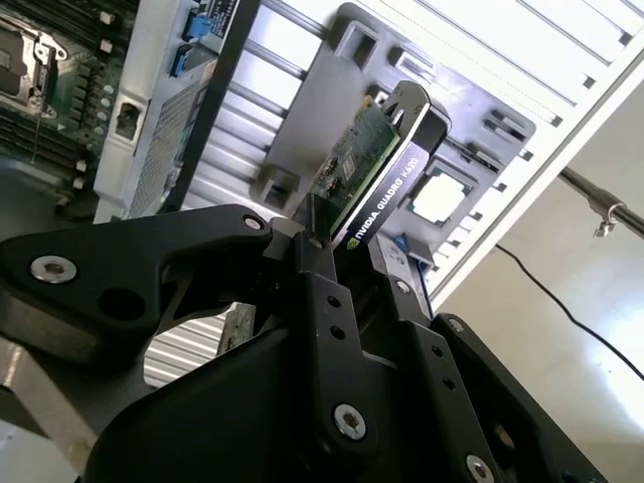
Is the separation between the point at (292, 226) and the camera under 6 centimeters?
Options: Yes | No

No

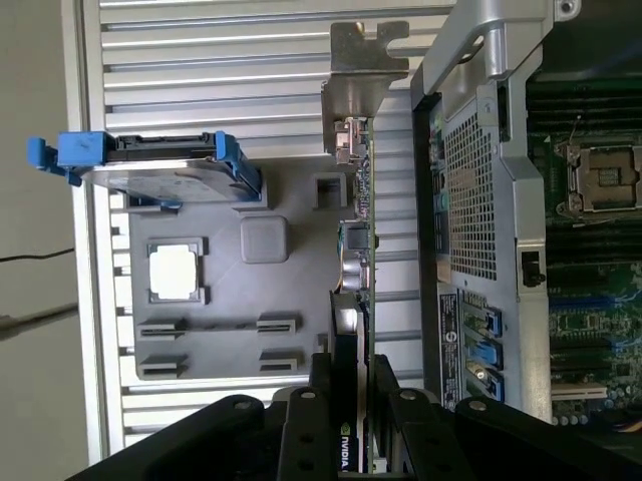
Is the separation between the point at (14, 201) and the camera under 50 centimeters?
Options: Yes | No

No

